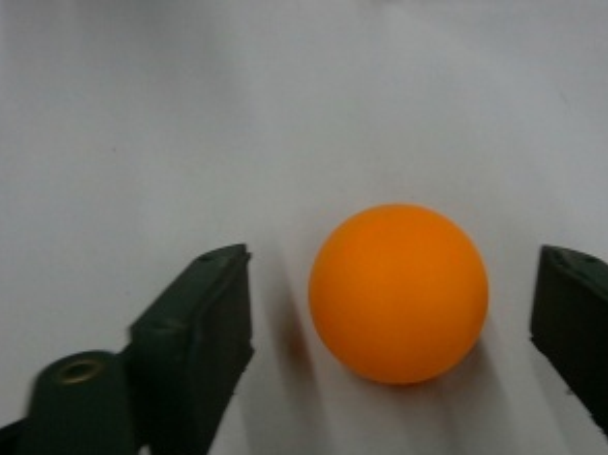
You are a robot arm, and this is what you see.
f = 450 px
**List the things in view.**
An orange ball, dark gripper fingers, a whitish surface

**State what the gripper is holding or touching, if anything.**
The gripper isn't holding anything; its open fingers are on either side of the ball with gaps between.

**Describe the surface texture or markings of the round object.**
It looks smooth and plain, with no visible markings.

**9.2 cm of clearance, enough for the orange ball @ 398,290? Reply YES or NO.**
YES

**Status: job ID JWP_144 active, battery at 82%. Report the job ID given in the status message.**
JWP_144

